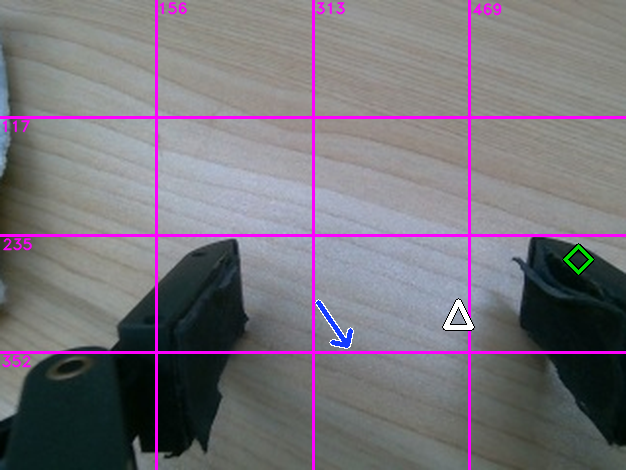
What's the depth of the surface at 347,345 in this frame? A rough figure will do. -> 102 mm.
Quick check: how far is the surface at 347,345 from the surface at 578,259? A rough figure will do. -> 54 mm.
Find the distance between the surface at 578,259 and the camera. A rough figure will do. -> 78 mm.
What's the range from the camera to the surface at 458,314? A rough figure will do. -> 105 mm.
